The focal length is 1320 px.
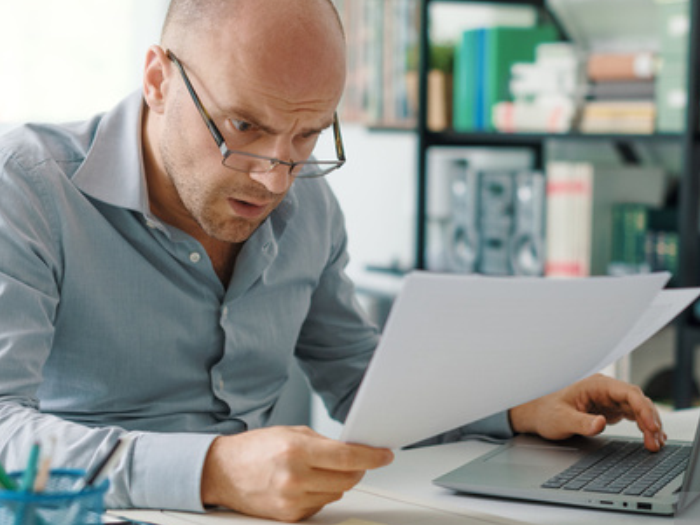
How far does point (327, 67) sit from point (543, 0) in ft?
7.38

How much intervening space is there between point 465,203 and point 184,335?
1939mm

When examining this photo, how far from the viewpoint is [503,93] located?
331 centimetres

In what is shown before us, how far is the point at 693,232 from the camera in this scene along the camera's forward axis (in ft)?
8.80

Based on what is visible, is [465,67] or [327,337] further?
[465,67]

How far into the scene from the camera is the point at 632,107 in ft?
9.48

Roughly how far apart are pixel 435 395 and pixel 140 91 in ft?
2.24

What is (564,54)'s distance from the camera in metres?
3.13

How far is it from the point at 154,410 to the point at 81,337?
13 cm

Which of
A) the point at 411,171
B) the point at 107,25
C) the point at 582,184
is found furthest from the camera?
the point at 107,25

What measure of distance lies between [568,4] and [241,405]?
2.19m

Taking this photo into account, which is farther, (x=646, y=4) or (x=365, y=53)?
(x=365, y=53)

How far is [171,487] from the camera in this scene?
112cm

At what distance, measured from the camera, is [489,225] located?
3.31m

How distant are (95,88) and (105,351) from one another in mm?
3563

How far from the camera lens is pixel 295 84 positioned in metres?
1.36

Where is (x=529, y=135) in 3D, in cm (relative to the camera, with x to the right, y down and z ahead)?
(43, -30, 314)

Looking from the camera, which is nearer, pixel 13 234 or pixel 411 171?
pixel 13 234

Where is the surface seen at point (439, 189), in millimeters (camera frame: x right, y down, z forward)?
(237, -195, 3504)

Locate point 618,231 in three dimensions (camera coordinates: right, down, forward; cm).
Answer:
(63, -7, 307)

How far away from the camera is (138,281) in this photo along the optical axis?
149 cm

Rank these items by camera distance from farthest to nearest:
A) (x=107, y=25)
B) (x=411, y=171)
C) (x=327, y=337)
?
(x=107, y=25), (x=411, y=171), (x=327, y=337)

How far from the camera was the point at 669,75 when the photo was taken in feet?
9.07
